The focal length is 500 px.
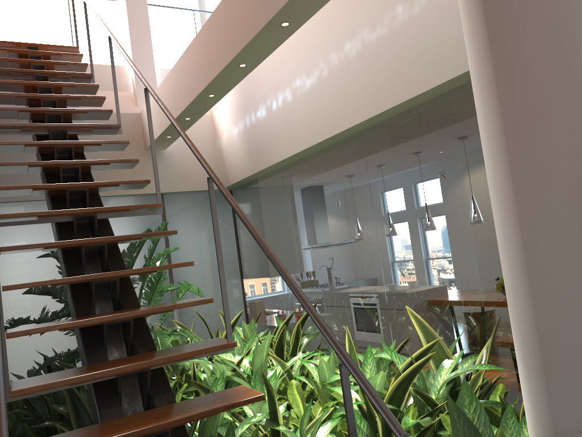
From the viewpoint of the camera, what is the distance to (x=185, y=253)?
17.1 ft

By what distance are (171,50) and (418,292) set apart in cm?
517

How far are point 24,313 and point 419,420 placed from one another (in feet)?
12.3

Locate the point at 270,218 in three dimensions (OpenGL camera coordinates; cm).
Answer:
(-19, 0, -478)

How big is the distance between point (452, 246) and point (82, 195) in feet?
6.97

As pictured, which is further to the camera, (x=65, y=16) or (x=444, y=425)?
(x=65, y=16)

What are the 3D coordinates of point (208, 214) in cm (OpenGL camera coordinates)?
(-89, 5, -540)

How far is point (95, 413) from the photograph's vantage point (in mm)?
1788

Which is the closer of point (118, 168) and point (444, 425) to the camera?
point (444, 425)

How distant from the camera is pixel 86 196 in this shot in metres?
2.73

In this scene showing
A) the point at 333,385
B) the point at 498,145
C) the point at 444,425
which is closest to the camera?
the point at 498,145

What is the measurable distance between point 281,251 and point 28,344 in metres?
2.38

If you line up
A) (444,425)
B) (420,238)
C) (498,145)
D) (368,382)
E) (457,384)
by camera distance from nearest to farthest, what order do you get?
1. (368,382)
2. (498,145)
3. (444,425)
4. (457,384)
5. (420,238)

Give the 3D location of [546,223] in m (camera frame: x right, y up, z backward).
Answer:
(0.68, -0.01, -1.33)

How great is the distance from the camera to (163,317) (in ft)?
12.3

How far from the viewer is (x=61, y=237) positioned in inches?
97.8

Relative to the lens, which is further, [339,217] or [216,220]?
[339,217]

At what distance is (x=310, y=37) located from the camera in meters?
3.68

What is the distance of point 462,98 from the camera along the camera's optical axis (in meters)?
2.72

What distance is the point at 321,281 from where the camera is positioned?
410cm

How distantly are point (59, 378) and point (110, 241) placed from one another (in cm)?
81

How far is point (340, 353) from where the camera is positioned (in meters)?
1.34

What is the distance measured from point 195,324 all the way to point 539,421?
4177mm
